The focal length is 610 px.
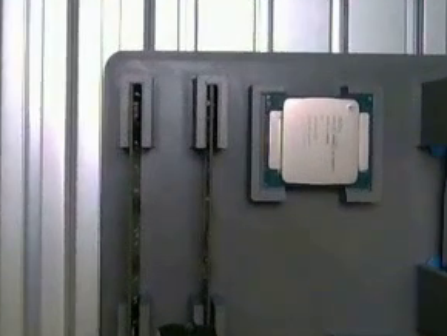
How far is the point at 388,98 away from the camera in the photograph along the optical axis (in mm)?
322

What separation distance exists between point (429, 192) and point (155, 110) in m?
0.146

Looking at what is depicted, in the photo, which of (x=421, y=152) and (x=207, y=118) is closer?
(x=207, y=118)

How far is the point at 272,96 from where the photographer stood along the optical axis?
30.4cm

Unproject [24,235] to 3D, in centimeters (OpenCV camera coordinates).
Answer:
(-10.4, 3.5, 30.7)

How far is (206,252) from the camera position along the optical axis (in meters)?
0.309

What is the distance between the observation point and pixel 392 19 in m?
0.330

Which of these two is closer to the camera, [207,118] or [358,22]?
[207,118]

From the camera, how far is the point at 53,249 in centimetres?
30.8

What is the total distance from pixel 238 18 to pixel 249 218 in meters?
0.104

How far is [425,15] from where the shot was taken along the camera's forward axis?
1.094ft

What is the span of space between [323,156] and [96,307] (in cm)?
13.8

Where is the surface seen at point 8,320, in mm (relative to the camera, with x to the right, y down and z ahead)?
(-112, 80, 305)

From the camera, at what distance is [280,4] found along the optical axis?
322mm

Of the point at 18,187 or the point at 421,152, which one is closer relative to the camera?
the point at 18,187

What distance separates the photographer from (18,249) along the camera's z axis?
0.305 meters

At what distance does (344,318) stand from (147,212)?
4.50 inches

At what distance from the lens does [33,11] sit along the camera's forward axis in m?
0.307

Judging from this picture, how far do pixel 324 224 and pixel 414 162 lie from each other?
55mm

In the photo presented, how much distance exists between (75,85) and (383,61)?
15.8 centimetres

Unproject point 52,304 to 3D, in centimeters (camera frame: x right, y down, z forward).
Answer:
(-9.0, 7.1, 30.8)
